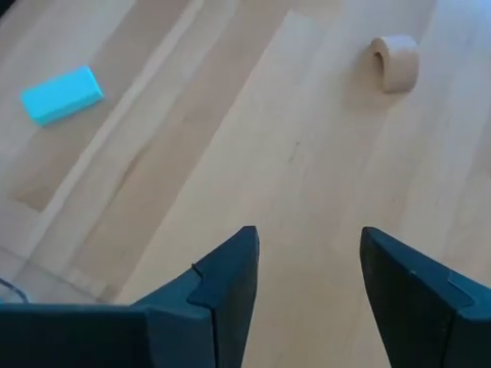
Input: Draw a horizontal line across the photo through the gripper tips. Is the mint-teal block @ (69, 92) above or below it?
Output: Above
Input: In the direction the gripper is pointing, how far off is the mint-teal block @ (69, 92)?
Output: 0.210 m
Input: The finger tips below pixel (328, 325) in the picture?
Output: No
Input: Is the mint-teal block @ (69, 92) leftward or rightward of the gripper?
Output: Left
